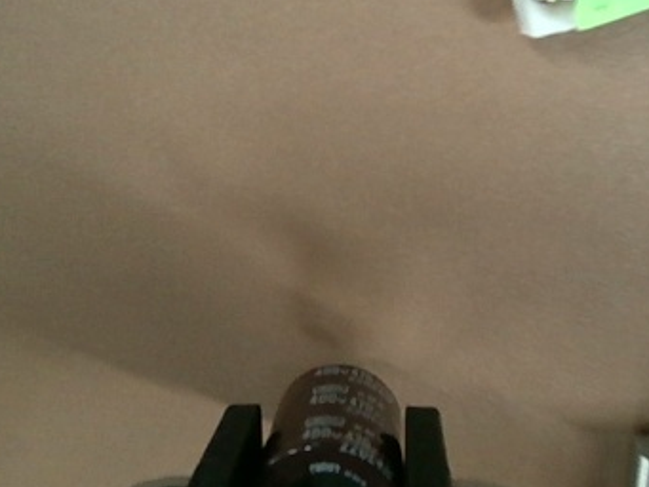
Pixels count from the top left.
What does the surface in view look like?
A plain tan or brown surface
Depth to the point at <577, 77>, please. Use a full sentence.
The z-distance from the camera to the point at <577, 77> is 6.4 in.
From where the camera stands, is the point at <562, 71> or the capacitor at <335, 465> closer? Use a full sentence.
Looking at the point at <562, 71> and the capacitor at <335, 465>, the camera sits closer to the capacitor at <335, 465>.
Work out how far the point at <255, 446> is from the camera's viewpoint. Use a full sentence.
The point at <255, 446> has a depth from the camera of 6.3 in.
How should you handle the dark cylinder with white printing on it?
Grip it gently but firmly around its sides, and avoid crushing it.
Let me know the depth of the point at <345, 124>. Use a full sentence.
The estimated depth of the point at <345, 124> from the camera is 6.6 in.
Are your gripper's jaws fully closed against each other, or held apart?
Held apart, around an object
